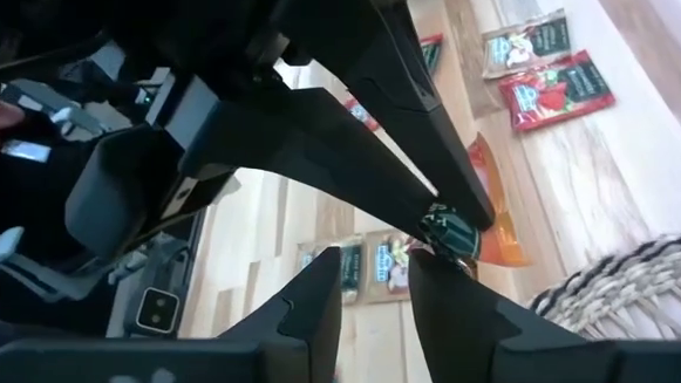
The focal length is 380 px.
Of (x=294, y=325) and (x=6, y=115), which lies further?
(x=6, y=115)

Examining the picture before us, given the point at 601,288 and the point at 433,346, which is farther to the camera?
the point at 601,288

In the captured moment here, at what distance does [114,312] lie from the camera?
4.542 feet

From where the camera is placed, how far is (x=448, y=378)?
0.078 m

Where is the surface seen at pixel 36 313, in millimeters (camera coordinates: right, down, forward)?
(-1116, 448, 1382)

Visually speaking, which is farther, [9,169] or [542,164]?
[9,169]

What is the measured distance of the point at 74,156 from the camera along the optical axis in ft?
4.611

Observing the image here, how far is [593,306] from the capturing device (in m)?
0.238

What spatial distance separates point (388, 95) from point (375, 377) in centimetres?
25.9

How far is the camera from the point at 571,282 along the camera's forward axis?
0.825 ft

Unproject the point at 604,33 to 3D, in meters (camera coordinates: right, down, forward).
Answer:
(0.232, -0.139, 0.333)

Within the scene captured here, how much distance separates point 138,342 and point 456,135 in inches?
3.62

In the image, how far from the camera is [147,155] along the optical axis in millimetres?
122

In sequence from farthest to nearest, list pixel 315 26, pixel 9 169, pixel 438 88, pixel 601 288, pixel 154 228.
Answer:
pixel 9 169, pixel 438 88, pixel 601 288, pixel 154 228, pixel 315 26

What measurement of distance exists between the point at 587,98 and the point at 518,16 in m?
0.136

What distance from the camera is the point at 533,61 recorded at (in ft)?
1.164

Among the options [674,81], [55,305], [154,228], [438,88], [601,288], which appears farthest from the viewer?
[55,305]

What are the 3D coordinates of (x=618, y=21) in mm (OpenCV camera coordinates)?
(243, -149, 331)

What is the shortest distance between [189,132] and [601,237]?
27.3 cm

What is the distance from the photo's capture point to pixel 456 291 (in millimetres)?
77

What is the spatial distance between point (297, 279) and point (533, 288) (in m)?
0.237

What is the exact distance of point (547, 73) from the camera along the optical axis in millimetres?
341

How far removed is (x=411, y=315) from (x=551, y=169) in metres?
0.160
